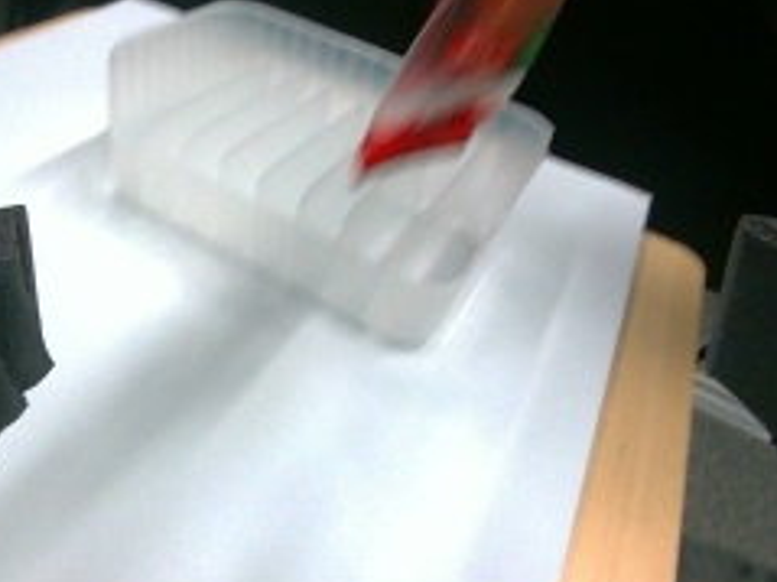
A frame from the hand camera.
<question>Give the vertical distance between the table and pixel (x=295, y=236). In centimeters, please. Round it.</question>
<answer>Approximately 4 cm.</answer>
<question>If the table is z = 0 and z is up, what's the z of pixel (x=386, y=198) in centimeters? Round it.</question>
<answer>Approximately 6 cm.</answer>
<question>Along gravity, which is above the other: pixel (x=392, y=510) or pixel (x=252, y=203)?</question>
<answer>Pixel (x=252, y=203).</answer>
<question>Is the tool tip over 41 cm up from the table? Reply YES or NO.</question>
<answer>NO.</answer>
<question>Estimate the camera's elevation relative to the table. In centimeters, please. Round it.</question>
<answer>Approximately 27 cm.</answer>
